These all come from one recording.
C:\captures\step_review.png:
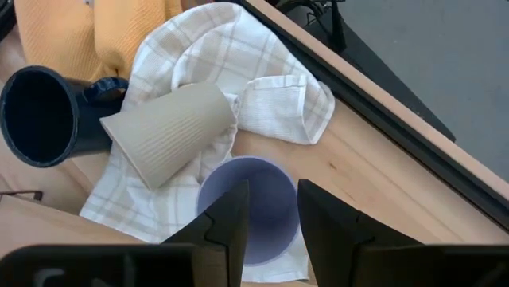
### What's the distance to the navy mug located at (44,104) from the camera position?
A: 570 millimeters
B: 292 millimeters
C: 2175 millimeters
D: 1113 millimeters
B

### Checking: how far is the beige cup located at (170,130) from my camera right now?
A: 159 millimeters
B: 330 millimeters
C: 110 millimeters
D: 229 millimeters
D

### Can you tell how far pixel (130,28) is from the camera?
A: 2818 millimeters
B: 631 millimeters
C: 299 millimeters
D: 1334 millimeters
C

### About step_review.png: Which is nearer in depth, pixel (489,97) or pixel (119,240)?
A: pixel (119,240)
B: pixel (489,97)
A

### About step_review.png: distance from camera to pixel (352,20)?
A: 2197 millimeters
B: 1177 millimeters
B

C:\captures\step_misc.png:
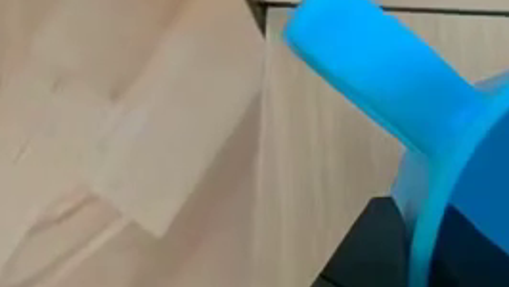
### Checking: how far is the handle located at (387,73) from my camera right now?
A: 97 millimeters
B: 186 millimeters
A

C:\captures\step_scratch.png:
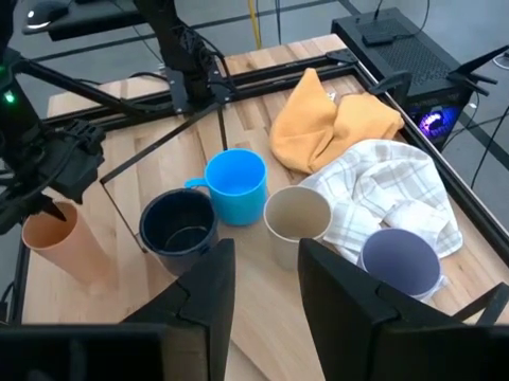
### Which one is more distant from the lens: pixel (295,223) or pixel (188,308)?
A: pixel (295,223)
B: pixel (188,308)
A

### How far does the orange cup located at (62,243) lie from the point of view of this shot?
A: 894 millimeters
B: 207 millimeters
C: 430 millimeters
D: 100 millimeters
C

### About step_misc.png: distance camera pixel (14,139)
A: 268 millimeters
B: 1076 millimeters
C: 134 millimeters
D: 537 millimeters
A

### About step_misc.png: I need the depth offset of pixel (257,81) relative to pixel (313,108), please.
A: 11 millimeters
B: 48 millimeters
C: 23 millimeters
B

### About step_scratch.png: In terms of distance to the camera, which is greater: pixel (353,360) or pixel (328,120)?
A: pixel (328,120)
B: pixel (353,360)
A

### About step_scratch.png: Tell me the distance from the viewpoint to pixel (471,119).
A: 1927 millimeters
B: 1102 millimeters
A

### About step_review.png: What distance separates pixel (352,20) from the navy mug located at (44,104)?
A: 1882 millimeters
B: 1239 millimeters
B

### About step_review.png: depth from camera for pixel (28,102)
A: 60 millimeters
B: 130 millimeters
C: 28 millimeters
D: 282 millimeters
D

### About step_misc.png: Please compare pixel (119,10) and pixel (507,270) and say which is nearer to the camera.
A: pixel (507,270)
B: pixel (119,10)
A

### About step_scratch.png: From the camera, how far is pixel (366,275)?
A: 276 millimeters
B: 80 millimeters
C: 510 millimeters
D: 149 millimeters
B

